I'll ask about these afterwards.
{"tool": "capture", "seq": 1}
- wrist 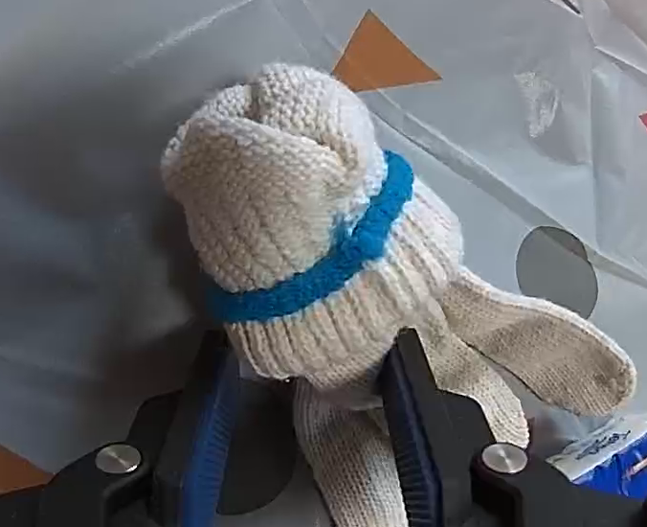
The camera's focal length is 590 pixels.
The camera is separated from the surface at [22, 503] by 7.0 cm.
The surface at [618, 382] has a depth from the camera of 12.4 cm.
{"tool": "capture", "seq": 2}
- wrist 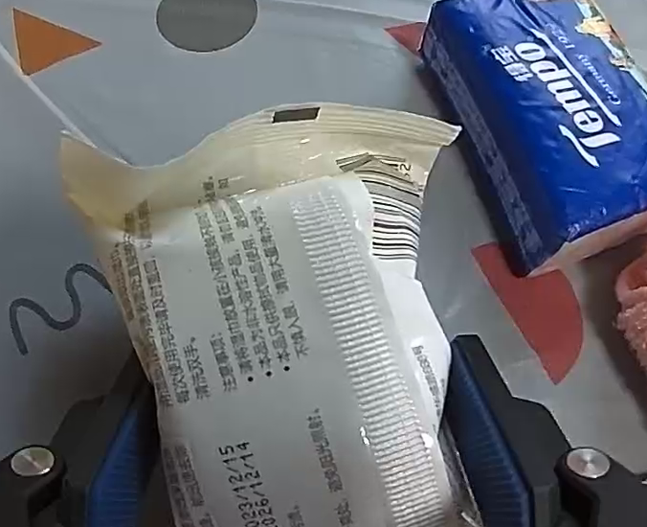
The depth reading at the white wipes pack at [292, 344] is 9.2 cm.
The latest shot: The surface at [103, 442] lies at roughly 8.1 cm from the camera.
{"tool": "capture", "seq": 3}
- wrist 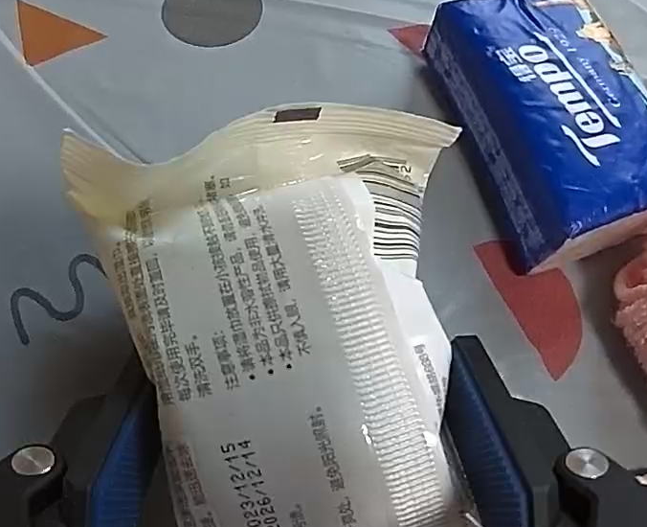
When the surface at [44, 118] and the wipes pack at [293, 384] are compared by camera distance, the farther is the surface at [44, 118].
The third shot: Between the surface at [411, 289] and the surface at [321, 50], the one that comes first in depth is the surface at [411, 289].
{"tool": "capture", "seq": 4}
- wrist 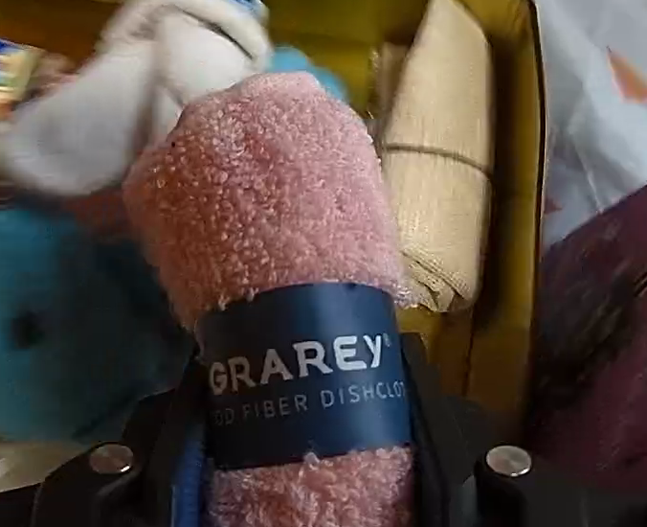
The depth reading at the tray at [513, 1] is 18.1 cm.
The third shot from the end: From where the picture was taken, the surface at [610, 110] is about 13.1 cm away.
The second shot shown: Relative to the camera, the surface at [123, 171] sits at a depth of 10.3 cm.
